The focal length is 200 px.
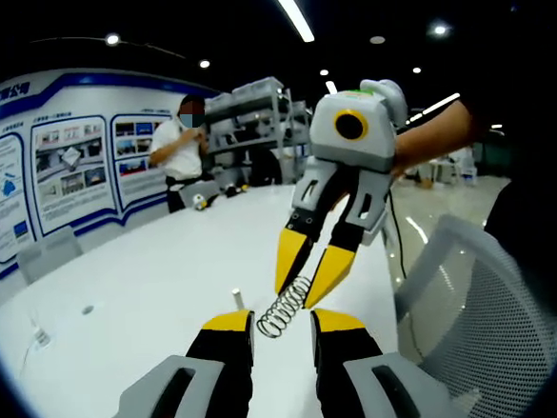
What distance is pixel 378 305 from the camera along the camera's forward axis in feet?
0.902

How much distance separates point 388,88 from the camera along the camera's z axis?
131 millimetres

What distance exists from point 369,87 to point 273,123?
2241mm

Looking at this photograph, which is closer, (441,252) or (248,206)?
(441,252)

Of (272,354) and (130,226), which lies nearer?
(272,354)

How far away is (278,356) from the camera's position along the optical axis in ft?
0.699

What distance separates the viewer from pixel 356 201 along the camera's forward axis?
15.4 centimetres

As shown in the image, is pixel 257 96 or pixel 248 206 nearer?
pixel 248 206

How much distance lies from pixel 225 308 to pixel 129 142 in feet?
7.742

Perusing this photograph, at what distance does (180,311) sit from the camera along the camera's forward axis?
0.309 metres

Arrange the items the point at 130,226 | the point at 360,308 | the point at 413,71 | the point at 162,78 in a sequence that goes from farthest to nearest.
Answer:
the point at 413,71 → the point at 162,78 → the point at 130,226 → the point at 360,308

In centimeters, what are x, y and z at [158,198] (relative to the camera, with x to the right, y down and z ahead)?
(-150.4, -14.3, 221.7)

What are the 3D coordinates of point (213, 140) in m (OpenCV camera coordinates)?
(-0.943, -1.007, 2.732)

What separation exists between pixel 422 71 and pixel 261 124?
394.7cm

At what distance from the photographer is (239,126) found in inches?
140.73

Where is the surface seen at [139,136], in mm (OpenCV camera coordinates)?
(-1649, -877, 1878)

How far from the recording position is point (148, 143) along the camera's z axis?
2.007 m

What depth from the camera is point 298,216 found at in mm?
160

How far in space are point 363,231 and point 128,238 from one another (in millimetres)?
1039

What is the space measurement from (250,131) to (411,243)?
2.291 metres

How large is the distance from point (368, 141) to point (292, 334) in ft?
0.861

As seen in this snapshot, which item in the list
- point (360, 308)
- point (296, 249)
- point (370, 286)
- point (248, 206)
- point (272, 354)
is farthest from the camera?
point (248, 206)

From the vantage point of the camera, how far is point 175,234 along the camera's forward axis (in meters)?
0.765
